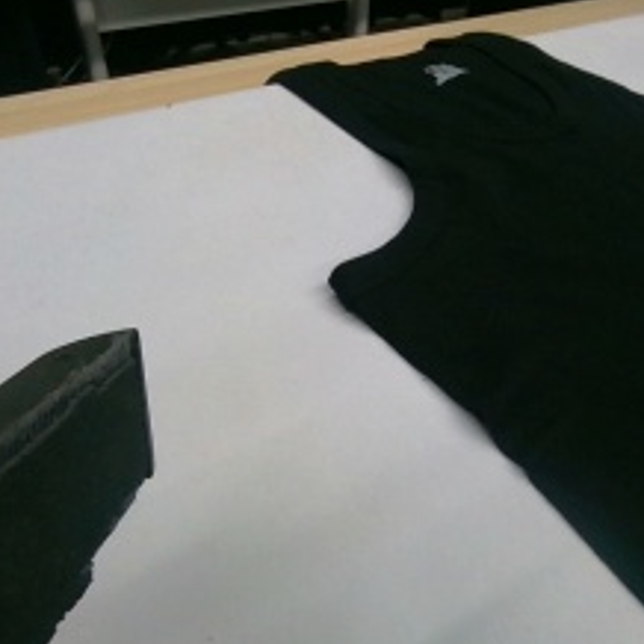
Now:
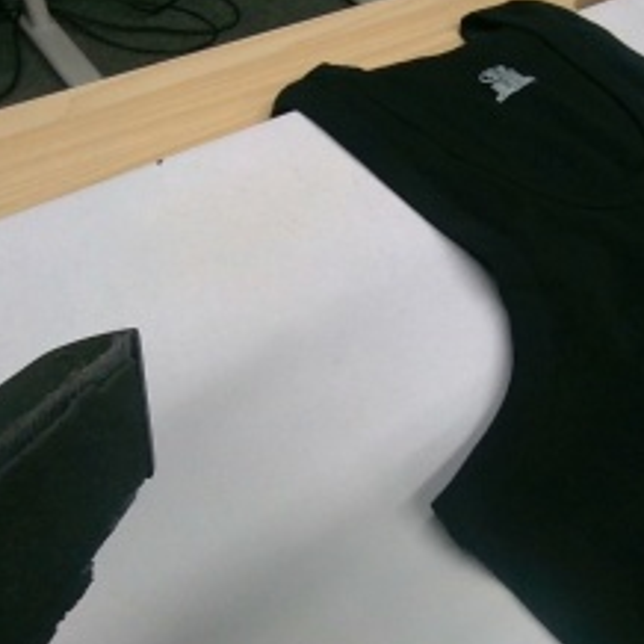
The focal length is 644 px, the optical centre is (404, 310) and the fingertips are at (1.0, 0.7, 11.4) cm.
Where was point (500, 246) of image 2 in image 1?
[417, 156]
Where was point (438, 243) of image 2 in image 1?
[371, 157]
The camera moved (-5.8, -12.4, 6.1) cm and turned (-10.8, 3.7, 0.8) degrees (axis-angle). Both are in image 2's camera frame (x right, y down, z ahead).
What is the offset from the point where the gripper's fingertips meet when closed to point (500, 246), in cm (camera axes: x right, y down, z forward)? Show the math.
In image 1: (417, 156)
Lens distortion: small
Corrected for the turn = (417, 156) rotated by (10.8, -3.7, -0.8) degrees = (372, 20)
Shift in y = 20 − 246 = -226 px
Pixels from centre = 20 − 310 = -290 px
Depth = (focal length × move down − pixels from centre × move ahead) / shift = (644 × (-12.4) − (-290) × 6.1) / (-226) = (-7985.6 − (-1769)) / (-226) = -6216.6 / (-226) = 27.5 cm
Right of the camera = (x − centre x) × depth / focal length = (500 − 404) × 27.5 / 644 = 4.1 cm
Down from the camera = (y − centre y) × depth / focal length = (246 − 310) × 27.5 / 644 = -2.7 cm
From the fingertips = (right, down, depth) − fingertips = (4.1, -2.7, 27.5) − (1.0, 0.7, 11.4) = (3.1, -3.4, 16.1) cm
Between the fingers? no
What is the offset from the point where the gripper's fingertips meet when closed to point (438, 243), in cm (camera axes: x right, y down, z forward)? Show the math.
In image 1: (371, 157)
Lens distortion: small
Corrected for the turn = (371, 157) rotated by (10.8, -3.7, -0.8) degrees = (322, 21)
Shift in y = 21 − 243 = -222 px
Pixels from centre = 21 − 310 = -289 px
Depth = (focal length × move down − pixels from centre × move ahead) / shift = (644 × (-12.4) − (-289) × 6.1) / (-222) = (-7985.6 − (-1762.9)) / (-222) = -6222.7 / (-222) = 28.0 cm
Right of the camera = (x − centre x) × depth / focal length = (438 − 404) × 28.0 / 644 = 1.5 cm
Down from the camera = (y − centre y) × depth / focal length = (243 − 310) × 28.0 / 644 = -2.9 cm
From the fingertips = (right, down, depth) − fingertips = (1.5, -2.9, 28.0) − (1.0, 0.7, 11.4) = (0.5, -3.6, 16.6) cm
Between the fingers? no
